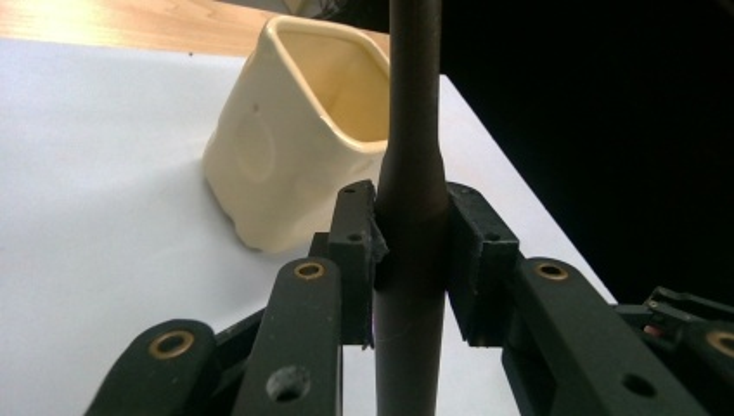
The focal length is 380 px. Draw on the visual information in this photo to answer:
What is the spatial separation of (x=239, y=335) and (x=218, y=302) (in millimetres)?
148

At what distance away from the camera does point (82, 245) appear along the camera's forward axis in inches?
7.03

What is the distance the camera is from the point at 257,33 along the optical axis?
390mm

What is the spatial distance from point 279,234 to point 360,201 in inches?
4.80

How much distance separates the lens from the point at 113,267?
0.594 ft

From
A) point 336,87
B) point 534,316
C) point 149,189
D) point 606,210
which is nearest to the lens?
point 534,316

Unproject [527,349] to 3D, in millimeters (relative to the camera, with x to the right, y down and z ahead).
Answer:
(31, 28, 73)

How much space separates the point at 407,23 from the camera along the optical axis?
79mm

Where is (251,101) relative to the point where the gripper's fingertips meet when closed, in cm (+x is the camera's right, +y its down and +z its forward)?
(-6.5, -5.3, 6.8)

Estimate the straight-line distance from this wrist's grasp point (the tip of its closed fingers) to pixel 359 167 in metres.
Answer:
0.059

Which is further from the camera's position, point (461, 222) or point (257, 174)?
point (257, 174)

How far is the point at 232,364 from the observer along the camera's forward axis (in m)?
0.066

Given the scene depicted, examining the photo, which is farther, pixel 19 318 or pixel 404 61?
pixel 19 318

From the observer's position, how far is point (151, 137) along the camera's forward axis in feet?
0.757

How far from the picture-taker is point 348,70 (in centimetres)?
23.0

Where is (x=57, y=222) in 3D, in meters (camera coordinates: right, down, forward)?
(-0.148, 0.007, 0.178)

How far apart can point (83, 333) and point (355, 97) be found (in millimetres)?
185

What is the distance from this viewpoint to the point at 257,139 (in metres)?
0.183

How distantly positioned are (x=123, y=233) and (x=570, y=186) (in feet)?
3.767

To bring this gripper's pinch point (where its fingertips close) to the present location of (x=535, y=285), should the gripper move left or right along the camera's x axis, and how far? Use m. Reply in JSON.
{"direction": "right", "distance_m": 0.021}

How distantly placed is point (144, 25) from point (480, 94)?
108.3 cm

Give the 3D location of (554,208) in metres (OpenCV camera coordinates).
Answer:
(0.566, 0.002, 1.130)

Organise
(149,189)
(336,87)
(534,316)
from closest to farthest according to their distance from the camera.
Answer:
(534,316) → (149,189) → (336,87)

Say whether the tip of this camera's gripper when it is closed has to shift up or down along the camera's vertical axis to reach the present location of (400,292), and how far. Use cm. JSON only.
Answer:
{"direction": "down", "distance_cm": 1.9}

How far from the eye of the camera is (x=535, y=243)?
1.489 ft

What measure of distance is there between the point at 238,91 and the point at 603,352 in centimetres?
18.4

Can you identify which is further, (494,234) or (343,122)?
(343,122)
